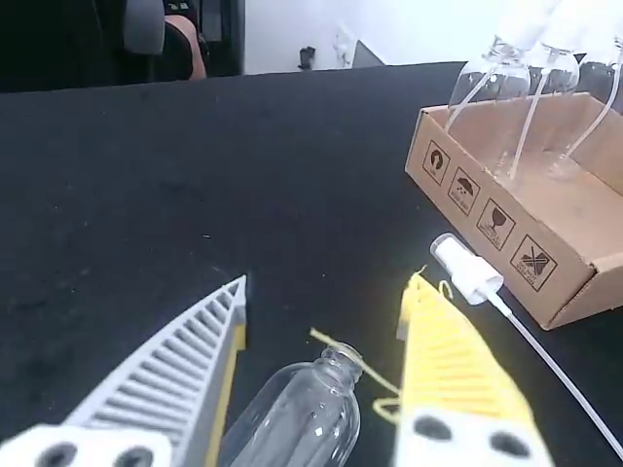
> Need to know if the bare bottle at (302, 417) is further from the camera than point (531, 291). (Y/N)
N.
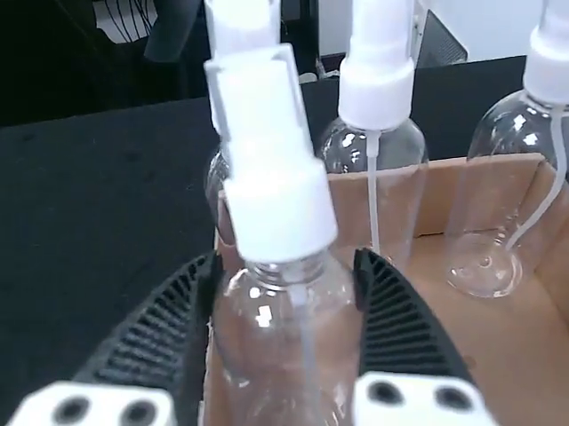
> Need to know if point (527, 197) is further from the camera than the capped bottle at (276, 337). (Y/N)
Y.
